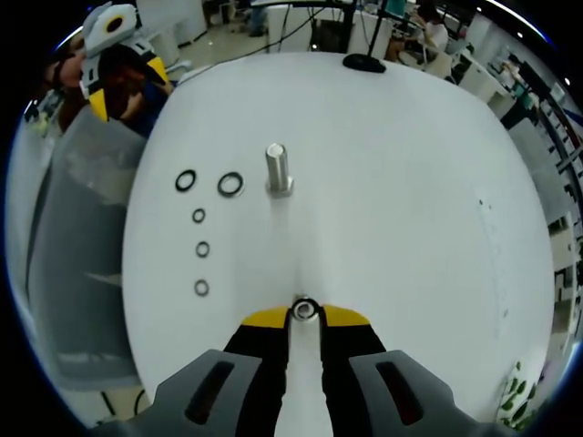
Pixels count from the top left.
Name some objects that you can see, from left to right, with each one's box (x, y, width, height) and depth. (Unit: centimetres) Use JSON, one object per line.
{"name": "black ring", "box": [194, 279, 16, 18], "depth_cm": 18.2}
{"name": "black ring", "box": [196, 241, 14, 17], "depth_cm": 19.6}
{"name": "silver metal bolt", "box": [266, 143, 27, 55], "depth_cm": 20.1}

